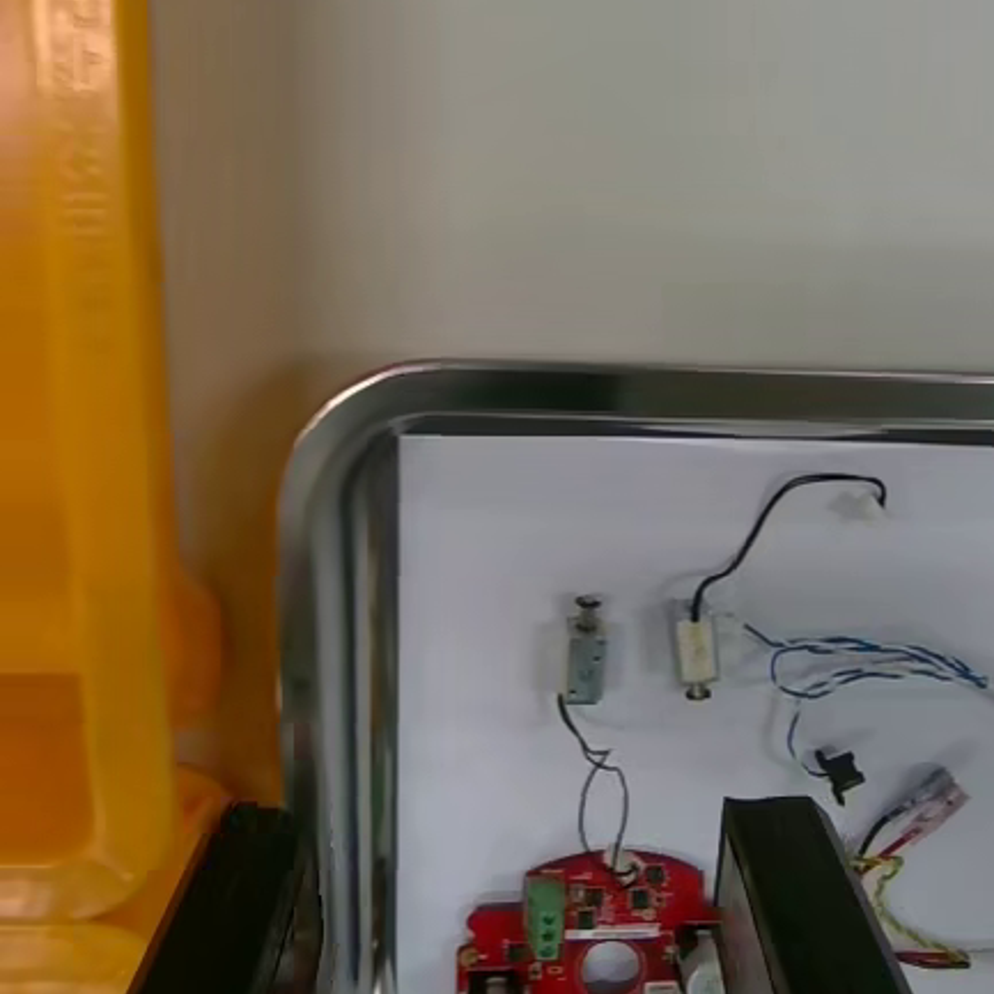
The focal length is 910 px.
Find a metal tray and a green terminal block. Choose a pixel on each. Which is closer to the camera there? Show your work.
Metal tray: pixel (338, 508), depth ≈ 21.9 cm
Green terminal block: pixel (545, 901), depth ≈ 26.0 cm
Comparison: 21.9 < 26.0
Answer: metal tray
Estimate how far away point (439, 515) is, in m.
0.24
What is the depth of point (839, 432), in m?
0.24
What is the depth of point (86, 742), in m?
0.18
